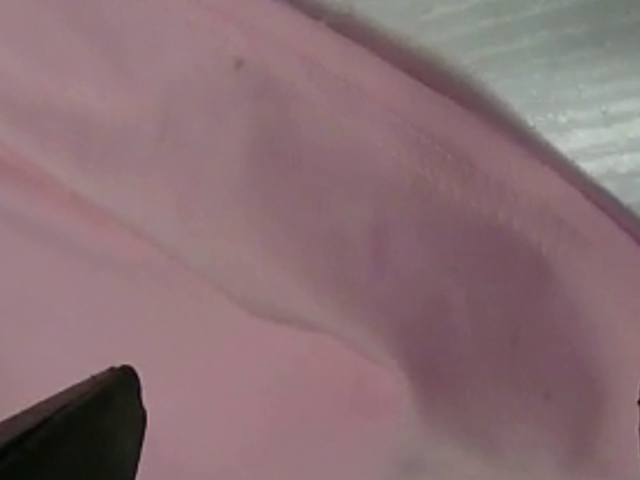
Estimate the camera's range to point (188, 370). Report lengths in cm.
Approximately 32cm.
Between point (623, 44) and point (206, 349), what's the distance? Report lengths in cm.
Approximately 19cm.
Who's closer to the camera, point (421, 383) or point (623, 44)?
Point (623, 44).
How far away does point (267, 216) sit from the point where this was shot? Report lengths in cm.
Approximately 25cm.
